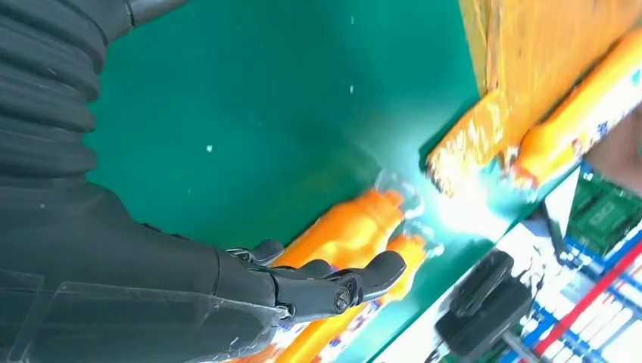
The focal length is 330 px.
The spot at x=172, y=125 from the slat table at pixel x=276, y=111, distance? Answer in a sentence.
I can't spot any slat table.
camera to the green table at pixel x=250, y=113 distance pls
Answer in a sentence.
Its depth is about 25.7 centimeters.
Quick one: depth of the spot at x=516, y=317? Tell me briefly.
About 83.0 centimeters.
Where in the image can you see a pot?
This image doesn't seem to have a pot in it.
